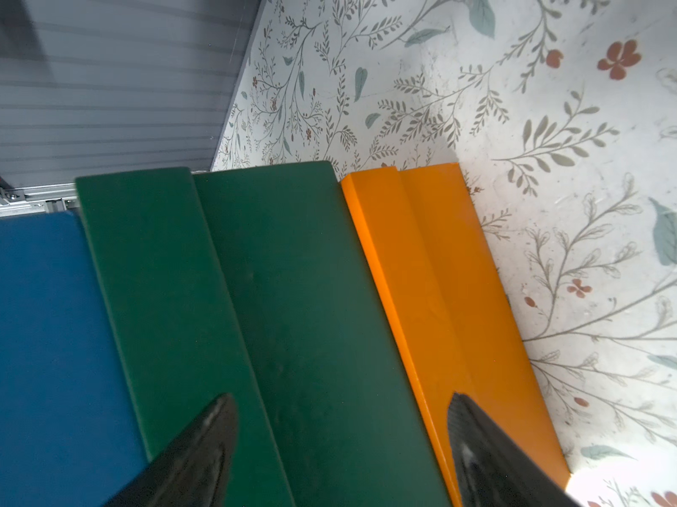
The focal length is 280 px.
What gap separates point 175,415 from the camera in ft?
0.338

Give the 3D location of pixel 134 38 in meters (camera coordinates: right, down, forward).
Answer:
(-0.315, -0.311, 0.441)

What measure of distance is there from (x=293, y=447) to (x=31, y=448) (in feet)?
0.277

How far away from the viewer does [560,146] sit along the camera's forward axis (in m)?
0.176

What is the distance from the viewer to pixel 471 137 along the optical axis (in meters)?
0.219

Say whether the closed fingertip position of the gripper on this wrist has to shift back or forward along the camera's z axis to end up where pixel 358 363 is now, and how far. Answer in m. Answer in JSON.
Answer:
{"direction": "forward", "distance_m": 0.053}

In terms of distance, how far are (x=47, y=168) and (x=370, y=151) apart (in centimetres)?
77.9

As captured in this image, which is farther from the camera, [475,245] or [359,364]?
[475,245]

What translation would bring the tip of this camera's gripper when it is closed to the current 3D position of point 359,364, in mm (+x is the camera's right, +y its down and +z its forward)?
(8, 5, 53)

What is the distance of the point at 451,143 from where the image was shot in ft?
0.765

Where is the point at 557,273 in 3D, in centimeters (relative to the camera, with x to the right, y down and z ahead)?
(15.2, 1.3, 19.4)

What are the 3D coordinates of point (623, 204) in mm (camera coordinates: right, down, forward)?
(164, -26, 159)

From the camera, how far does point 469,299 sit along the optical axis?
200mm

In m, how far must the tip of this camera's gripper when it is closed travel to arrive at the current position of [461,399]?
0.040

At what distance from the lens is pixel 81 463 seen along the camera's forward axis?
0.093m

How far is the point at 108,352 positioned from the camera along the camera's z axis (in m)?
0.101

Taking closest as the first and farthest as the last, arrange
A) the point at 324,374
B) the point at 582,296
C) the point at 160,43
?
the point at 324,374, the point at 582,296, the point at 160,43

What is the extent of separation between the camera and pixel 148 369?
102mm

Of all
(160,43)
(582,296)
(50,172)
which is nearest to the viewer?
(582,296)

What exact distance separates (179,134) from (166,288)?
0.735 m

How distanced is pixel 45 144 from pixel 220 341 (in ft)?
2.487

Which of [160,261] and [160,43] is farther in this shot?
[160,43]

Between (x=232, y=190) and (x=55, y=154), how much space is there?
763 mm

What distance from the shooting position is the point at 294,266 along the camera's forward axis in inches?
5.57

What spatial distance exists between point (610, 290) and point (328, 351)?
17.8cm

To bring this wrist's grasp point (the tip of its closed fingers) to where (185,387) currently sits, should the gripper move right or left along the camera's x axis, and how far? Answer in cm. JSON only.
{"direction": "left", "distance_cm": 5.8}

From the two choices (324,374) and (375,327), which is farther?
(375,327)
